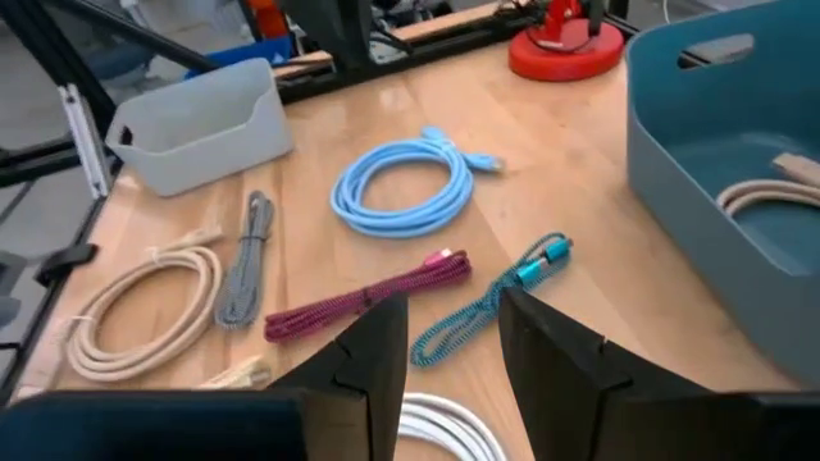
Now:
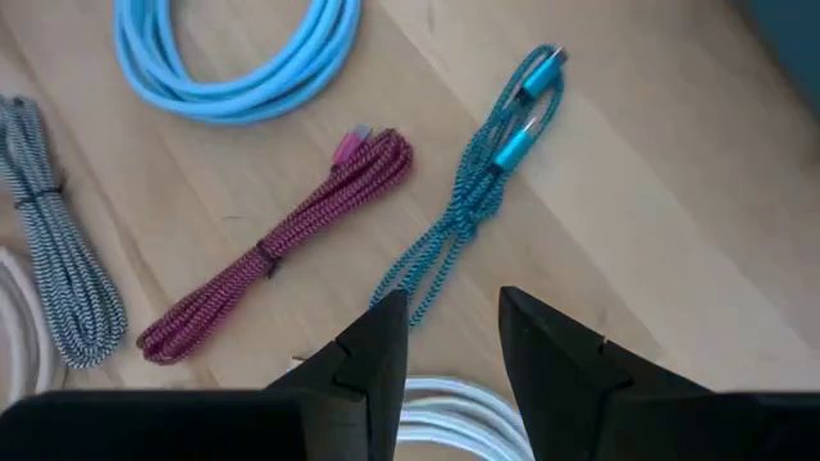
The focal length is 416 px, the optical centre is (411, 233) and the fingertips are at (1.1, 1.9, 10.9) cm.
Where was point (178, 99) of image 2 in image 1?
[349, 212]
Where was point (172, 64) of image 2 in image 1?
[355, 198]
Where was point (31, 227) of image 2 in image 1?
[240, 251]
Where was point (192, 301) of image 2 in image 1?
[302, 309]
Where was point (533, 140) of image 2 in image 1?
[544, 276]
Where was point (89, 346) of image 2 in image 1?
[232, 317]
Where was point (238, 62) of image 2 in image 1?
[389, 207]
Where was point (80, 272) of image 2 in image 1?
[250, 280]
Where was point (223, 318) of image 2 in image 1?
[317, 327]
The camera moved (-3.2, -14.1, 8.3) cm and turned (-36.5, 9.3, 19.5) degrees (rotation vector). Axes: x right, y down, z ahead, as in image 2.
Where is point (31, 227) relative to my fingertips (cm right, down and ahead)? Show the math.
In image 1: (240, 251)
Lens distortion: small
Corrected for the turn = (240, 251) rotated by (36.5, -9.3, -19.5) degrees = (88, 39)
Shift in y = 39 - 227 = -188 px
Pixels from centre = 39 - 233 = -194 px
Depth = (focal length * move down - pixels from centre * move ahead) / shift = (416 * (-14.1) - (-194) * 8.3) / (-188) = (-5865.6 - (-1610.2)) / (-188) = -4255.4 / (-188) = 22.6 cm
Right of the camera ~ -21.0 cm
Down from the camera ~ -0.3 cm
Offset = (right, down, depth) - fingertips = (-21.0, -0.3, 22.6) - (1.1, 1.9, 10.9) = (-22.1, -2.2, 11.7) cm
Is that point where the fingertips would close? no
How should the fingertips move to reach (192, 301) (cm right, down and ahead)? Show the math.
In image 1: (302, 309)
Lens distortion: small
Corrected for the turn = (302, 309) rotated by (36.5, -9.3, -19.5) degrees = (202, 83)
Shift in y = 83 - 301 = -218 px
Pixels from centre = 83 - 233 = -150 px
Depth = (focal length * move down - pixels from centre * move ahead) / shift = (416 * (-14.1) - (-150) * 8.3) / (-218) = (-5865.6 - (-1245)) / (-218) = -4620.6 / (-218) = 21.2 cm
Right of the camera = (x - centre x) * depth / focal length = (192 - 411) * 21.2 / 416 = -11.2 cm
Down from the camera = (y - centre y) * depth / focal length = (301 - 233) * 21.2 / 416 = 3.5 cm
Offset = (right, down, depth) - fingertips = (-11.2, 3.5, 21.2) - (1.1, 1.9, 10.9) = (-12.3, 1.6, 10.3) cm
Is that point where the fingertips would close? no
